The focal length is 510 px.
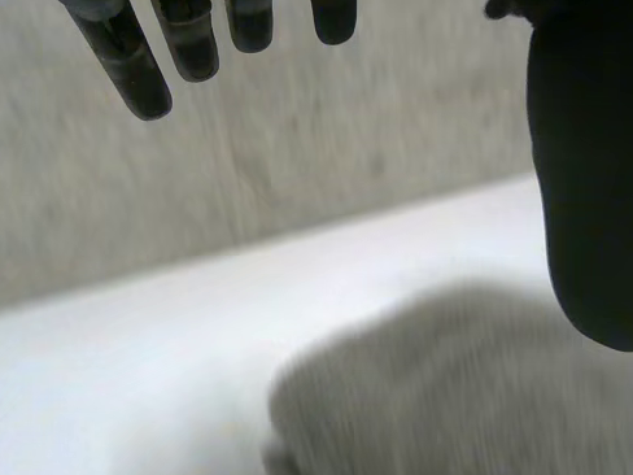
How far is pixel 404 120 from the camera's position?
733 mm

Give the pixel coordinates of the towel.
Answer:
[523, 431]

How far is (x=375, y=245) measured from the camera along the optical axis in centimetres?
62.9

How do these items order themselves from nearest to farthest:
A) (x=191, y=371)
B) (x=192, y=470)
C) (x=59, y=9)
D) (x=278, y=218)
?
1. (x=192, y=470)
2. (x=191, y=371)
3. (x=59, y=9)
4. (x=278, y=218)

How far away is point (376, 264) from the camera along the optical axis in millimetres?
575

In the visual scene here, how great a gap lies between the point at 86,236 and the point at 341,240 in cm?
30.9

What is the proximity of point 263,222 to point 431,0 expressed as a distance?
15.33 inches

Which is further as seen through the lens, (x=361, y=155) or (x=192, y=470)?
(x=361, y=155)

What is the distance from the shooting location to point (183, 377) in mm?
407

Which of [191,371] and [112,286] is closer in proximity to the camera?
[191,371]

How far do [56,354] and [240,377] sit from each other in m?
0.197

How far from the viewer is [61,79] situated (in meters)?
0.579

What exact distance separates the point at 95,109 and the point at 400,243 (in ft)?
1.270

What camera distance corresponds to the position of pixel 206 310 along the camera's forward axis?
521 millimetres

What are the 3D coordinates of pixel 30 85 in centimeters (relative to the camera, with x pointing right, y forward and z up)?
(-30.7, 57.0, 16.5)

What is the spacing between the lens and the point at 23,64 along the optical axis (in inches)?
22.19

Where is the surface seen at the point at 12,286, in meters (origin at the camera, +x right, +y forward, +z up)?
(-0.348, 0.609, -0.056)

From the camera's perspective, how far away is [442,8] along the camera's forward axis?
2.340 ft
